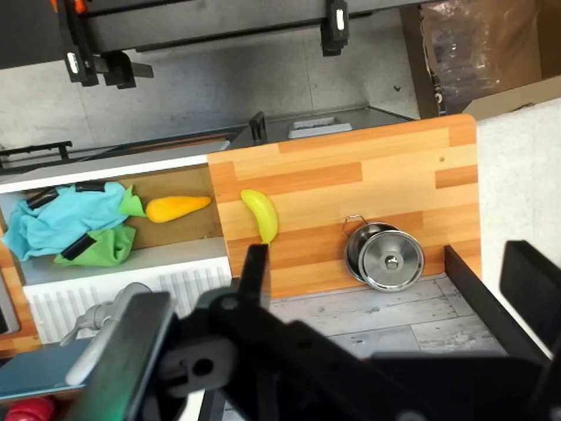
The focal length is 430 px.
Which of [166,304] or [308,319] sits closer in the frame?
[166,304]

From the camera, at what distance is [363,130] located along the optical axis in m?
0.615

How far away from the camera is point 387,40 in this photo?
1.120 m

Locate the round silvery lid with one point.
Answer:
(402, 271)

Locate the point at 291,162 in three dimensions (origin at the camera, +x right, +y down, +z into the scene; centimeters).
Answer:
(1.7, -7.0, 63.3)

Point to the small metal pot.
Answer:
(355, 252)

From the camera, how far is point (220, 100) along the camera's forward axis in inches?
46.89

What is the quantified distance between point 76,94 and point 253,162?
2.652 feet

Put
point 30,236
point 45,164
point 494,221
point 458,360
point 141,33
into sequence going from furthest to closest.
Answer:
point 494,221
point 45,164
point 30,236
point 141,33
point 458,360

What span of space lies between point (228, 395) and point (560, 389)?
7.8 centimetres

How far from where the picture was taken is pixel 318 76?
115.6 centimetres

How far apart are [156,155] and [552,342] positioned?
0.730 metres

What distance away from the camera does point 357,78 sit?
1.151 meters

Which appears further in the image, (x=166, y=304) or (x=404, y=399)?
(x=166, y=304)

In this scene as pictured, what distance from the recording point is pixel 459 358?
9.4 cm

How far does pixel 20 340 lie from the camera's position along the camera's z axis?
30.07 inches

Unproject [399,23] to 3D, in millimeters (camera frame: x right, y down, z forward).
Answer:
(313, -492, 1106)

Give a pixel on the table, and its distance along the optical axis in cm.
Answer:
[321,158], 62.8 cm

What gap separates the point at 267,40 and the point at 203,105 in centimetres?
24.8

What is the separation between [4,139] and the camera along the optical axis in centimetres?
126.5
